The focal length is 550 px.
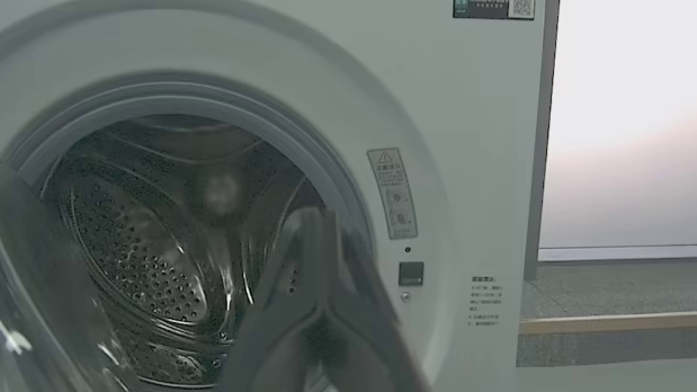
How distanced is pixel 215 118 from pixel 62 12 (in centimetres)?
13.8

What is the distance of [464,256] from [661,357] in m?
1.028

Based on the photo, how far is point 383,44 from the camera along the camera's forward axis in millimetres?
426

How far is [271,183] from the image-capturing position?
0.492m

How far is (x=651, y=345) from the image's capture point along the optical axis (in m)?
1.237

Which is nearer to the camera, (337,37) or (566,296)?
(337,37)

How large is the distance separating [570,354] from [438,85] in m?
0.960

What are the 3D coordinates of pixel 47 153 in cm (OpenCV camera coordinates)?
(-24.0, -3.3, 43.5)

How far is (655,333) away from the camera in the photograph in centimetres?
123.4

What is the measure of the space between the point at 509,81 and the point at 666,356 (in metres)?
1.101

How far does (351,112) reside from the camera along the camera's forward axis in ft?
1.481

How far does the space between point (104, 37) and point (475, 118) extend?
0.296 m

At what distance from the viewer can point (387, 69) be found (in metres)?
0.433

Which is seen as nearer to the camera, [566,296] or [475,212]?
[475,212]

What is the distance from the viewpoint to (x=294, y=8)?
414 mm

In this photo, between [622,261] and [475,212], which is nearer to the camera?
[475,212]

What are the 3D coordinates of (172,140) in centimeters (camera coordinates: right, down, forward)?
(-15.3, -4.8, 47.9)

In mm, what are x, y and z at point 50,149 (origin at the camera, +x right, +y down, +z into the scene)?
(-238, -37, 435)

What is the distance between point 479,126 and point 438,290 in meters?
0.149

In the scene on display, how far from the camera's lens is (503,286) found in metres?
0.487

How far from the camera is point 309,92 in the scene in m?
0.442
